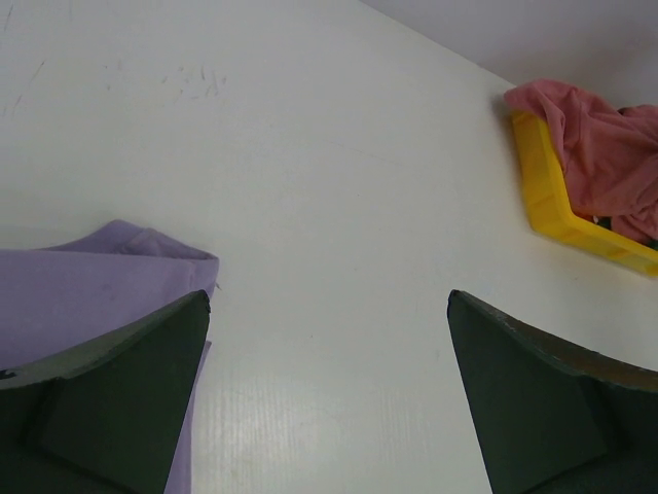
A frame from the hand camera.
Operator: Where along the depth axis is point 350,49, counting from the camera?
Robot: ~49.0 centimeters
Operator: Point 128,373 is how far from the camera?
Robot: ~8.9 centimeters
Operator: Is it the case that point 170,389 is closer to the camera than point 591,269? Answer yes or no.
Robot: Yes
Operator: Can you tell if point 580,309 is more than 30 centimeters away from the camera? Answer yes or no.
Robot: Yes
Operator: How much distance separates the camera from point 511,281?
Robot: ~48.6 centimeters
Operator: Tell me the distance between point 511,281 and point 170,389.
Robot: ~47.2 centimeters
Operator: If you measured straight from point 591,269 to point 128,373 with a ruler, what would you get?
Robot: ~68.3 centimeters
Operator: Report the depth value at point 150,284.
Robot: ~27.1 centimeters
